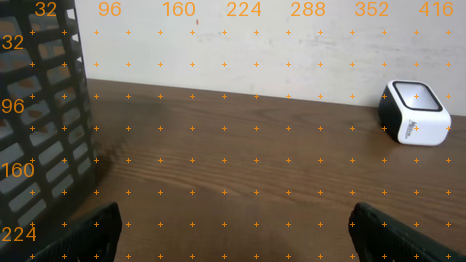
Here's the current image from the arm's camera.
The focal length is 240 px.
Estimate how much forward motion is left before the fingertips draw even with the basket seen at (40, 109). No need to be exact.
121 mm
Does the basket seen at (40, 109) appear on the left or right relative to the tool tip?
left
